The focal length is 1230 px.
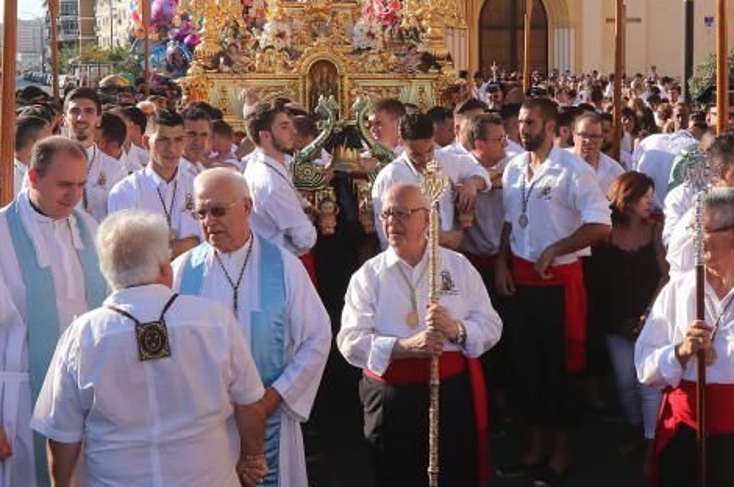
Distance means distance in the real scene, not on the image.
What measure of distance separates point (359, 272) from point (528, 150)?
2.53 metres

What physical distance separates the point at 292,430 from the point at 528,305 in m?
2.53

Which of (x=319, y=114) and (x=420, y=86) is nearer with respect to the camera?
(x=319, y=114)

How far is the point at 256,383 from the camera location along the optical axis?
13.3 feet

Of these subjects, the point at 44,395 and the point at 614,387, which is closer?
the point at 44,395

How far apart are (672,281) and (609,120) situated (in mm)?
6269

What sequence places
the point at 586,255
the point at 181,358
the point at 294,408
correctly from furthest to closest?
the point at 586,255, the point at 294,408, the point at 181,358

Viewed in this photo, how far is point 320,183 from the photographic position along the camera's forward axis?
26.3ft

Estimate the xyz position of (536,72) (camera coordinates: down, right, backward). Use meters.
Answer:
(-4.98, 4.92, -35.50)

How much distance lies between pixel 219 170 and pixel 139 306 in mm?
1015

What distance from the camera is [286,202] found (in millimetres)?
7079

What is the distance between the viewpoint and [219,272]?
4.82 metres

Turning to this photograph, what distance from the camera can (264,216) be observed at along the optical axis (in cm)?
707

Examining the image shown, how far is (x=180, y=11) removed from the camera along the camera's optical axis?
15971 mm

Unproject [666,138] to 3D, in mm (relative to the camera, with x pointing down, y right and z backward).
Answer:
(-763, 2176, -8805)

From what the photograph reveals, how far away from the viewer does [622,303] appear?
7409 millimetres

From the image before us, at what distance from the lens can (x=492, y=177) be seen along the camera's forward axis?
308 inches

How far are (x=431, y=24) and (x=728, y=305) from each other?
11842 millimetres

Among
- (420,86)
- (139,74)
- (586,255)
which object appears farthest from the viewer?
(139,74)

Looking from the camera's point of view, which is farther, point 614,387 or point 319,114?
point 319,114

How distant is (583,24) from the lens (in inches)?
1378

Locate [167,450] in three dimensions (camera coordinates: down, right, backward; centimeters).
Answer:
(63, -60, -392)

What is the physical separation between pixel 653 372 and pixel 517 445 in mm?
2840
